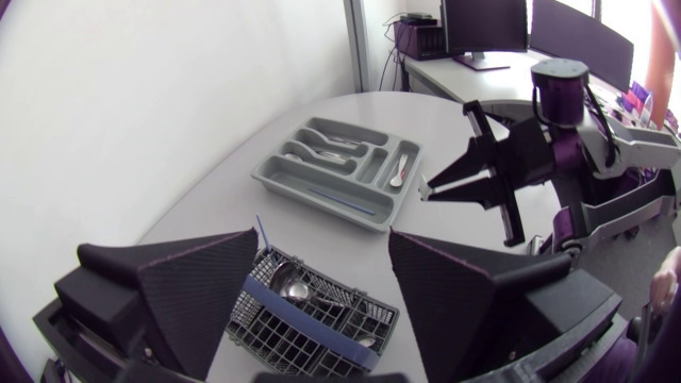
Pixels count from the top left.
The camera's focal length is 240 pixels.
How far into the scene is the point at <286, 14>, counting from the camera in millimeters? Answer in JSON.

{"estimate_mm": 771}

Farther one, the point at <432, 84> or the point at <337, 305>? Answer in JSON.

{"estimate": "point at <432, 84>"}

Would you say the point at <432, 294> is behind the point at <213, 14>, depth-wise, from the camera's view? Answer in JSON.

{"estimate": false}

